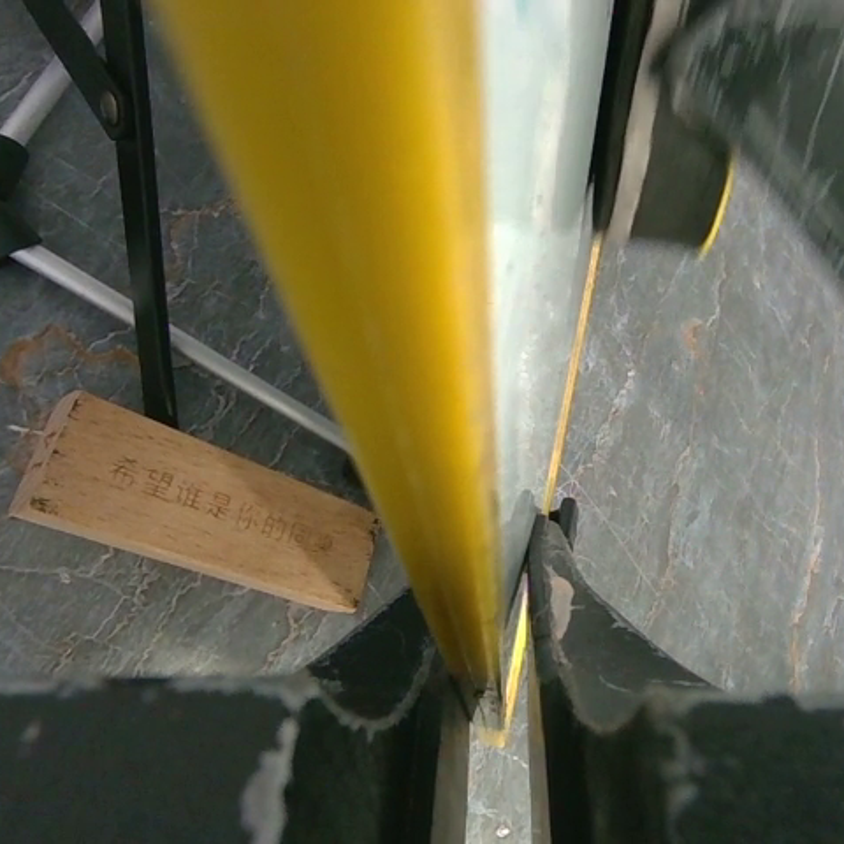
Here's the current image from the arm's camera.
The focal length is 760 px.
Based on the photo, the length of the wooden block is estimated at 0.074 metres.
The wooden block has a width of 0.025 metres.
